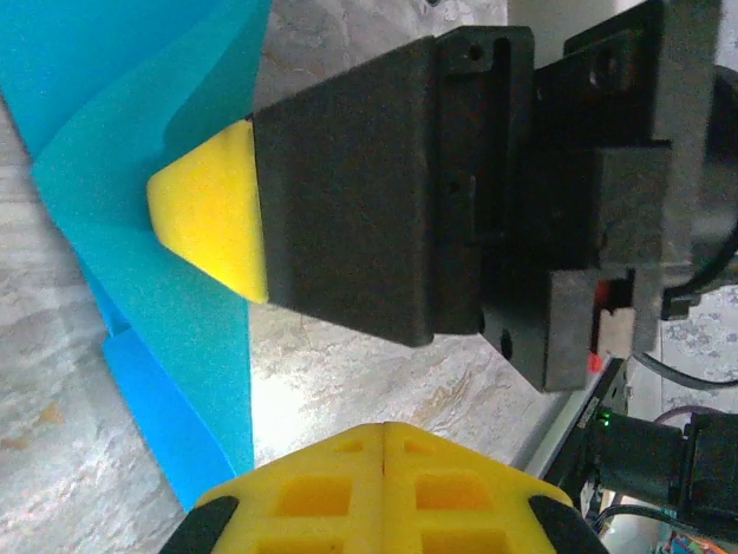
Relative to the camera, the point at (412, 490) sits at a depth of sixty-six millimetres.
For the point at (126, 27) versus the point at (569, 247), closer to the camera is the point at (569, 247).
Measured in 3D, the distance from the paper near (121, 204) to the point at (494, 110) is eighty-six millimetres.
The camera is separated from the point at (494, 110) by ninety-two millimetres.
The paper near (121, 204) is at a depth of one hundred eight millimetres.
